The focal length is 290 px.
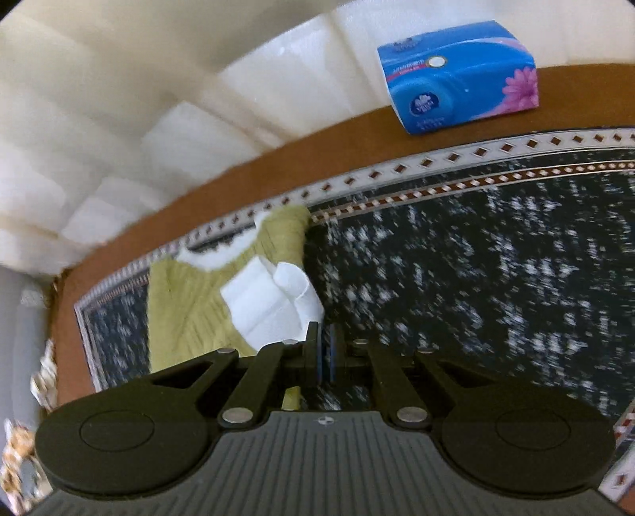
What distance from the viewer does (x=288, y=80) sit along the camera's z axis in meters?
0.261

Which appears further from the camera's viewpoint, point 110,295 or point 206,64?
point 110,295

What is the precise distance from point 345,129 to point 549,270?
230mm

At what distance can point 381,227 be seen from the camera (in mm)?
218

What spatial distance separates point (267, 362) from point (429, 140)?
22.4cm

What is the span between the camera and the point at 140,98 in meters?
0.248

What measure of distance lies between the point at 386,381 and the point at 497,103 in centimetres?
23.6

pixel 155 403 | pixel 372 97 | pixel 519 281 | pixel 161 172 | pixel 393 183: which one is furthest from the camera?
pixel 161 172

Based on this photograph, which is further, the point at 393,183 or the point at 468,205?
the point at 393,183

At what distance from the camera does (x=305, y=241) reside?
24.6 centimetres

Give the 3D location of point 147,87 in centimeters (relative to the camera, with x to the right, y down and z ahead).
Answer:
(-18.5, -18.5, 23.7)

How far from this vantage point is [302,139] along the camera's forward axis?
0.317 m

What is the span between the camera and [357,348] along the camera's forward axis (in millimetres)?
97

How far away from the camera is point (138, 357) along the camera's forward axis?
32.2 cm

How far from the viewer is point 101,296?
45.6cm

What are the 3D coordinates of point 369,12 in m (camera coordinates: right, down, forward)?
(0.044, -0.222, 0.195)

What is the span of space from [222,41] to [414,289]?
0.269 m

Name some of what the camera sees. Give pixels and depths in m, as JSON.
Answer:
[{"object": "counter", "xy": [319, 137], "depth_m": 0.302}]
